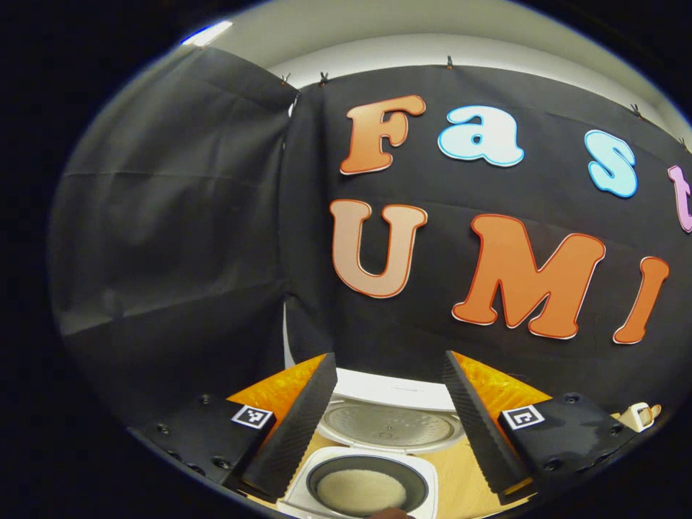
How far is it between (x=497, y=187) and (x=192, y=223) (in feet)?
2.722

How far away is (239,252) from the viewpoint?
0.744 m

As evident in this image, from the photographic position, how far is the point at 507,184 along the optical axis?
0.425m

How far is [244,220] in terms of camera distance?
29.56 inches

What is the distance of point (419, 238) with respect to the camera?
578mm

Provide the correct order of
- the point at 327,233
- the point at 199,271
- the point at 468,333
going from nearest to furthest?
1. the point at 468,333
2. the point at 199,271
3. the point at 327,233

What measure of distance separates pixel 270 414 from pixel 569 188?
65.0cm

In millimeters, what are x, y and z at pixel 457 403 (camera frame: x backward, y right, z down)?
(-93, 56, 91)

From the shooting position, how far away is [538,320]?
1.266 feet

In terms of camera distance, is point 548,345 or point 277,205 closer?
point 548,345

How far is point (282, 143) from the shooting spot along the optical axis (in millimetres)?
863

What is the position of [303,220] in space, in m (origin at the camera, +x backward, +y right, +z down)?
(-0.865, -0.167, -0.166)

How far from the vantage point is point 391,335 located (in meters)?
0.674

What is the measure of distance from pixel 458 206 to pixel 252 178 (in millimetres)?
696

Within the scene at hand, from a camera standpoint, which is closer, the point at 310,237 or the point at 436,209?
the point at 436,209

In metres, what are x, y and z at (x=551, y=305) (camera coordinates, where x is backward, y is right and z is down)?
(-0.364, 0.465, 0.123)

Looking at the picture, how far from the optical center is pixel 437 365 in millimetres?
574

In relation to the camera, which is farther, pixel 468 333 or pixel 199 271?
pixel 199 271

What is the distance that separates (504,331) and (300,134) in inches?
42.61

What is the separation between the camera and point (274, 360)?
0.933 metres

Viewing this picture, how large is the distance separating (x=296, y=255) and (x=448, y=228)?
1.924 feet

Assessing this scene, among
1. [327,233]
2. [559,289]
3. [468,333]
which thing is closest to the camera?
[559,289]

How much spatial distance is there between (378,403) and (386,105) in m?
0.893
